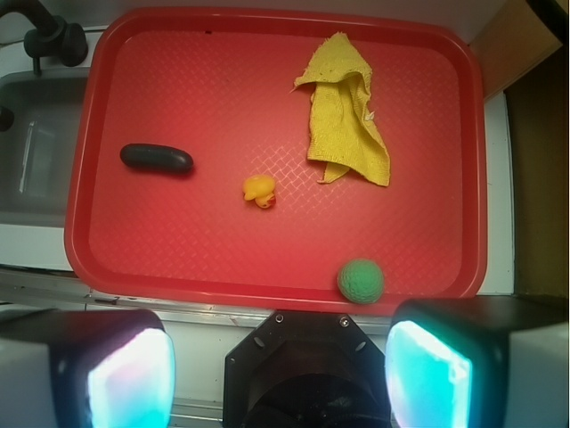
If sunlight bounced off a mirror at the pale green dimpled ball and landed on the pickle, which way in the frame would the reflected light travel, right or left?
A) right
B) left
B
Reading the photo left to right like a line of English text, do you come to the pickle after or before the photo's centre?
A) before
B) after
A
